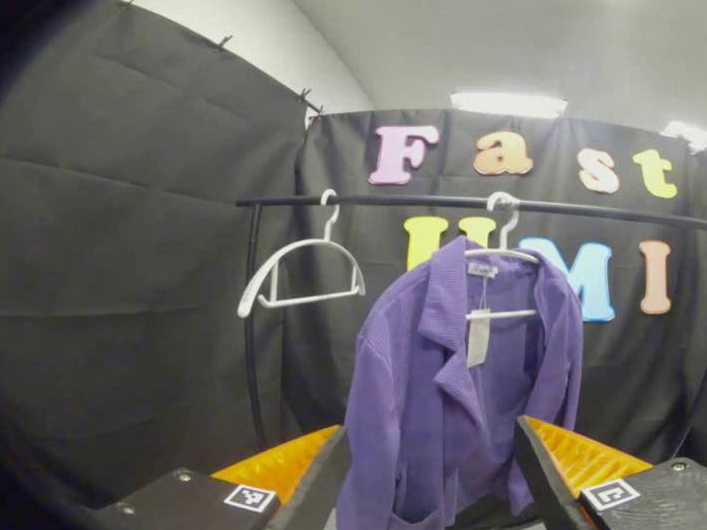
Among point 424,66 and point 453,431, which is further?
point 424,66

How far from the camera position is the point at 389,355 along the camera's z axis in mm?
308

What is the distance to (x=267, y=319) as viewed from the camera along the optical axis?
113.1cm

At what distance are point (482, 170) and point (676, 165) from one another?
92.2cm

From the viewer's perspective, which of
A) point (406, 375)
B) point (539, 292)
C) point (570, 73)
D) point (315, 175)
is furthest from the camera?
point (570, 73)

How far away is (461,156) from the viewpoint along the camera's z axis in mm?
1146

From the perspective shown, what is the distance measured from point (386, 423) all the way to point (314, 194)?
1.118 m

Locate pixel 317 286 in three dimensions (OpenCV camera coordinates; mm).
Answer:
(-139, 92, 1186)

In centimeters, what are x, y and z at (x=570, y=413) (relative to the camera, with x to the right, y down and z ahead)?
(36.6, 30.8, 40.6)

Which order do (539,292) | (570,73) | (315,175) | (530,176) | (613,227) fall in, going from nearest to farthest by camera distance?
(539,292) → (613,227) → (530,176) → (315,175) → (570,73)

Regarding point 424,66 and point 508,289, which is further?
point 424,66

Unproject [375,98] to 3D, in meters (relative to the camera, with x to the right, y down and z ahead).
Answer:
(0.138, -1.953, 2.878)

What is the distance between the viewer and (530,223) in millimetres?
975

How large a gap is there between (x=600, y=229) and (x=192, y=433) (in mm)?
1615

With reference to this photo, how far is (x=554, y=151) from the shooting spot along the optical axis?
39.39 inches

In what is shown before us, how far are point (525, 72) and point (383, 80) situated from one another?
1290 millimetres

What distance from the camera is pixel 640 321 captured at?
2.436 ft

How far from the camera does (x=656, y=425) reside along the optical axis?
65.3 centimetres

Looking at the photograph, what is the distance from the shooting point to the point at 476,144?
3.720 ft

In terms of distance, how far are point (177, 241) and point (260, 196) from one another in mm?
413

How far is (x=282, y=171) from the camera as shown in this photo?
1.277 m

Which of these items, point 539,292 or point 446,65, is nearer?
point 539,292

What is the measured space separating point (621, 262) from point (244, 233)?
135.5 cm
